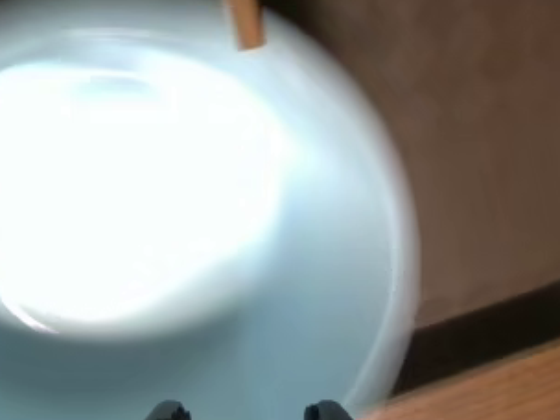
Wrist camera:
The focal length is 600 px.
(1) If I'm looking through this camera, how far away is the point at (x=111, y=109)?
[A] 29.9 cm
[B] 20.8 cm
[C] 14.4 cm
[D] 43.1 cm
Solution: C
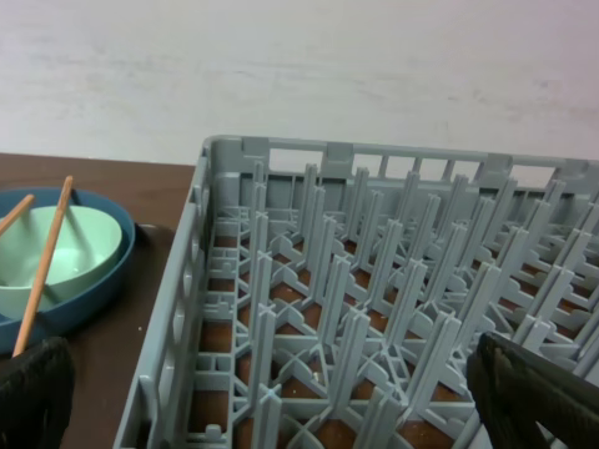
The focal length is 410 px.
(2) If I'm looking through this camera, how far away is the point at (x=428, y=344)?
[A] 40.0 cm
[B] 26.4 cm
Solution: B
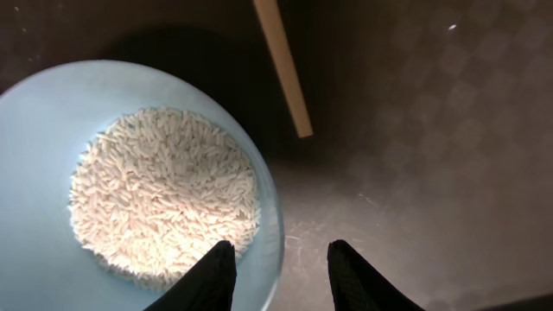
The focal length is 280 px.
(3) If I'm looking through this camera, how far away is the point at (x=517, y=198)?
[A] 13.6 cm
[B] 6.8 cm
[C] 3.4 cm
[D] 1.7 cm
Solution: A
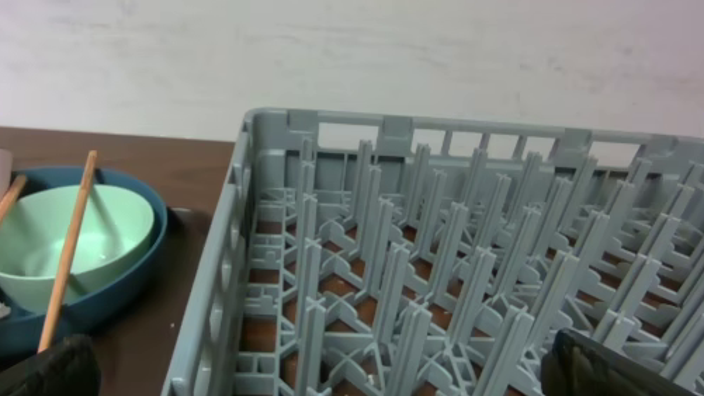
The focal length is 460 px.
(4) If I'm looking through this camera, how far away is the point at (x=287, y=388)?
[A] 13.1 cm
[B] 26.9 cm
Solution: B
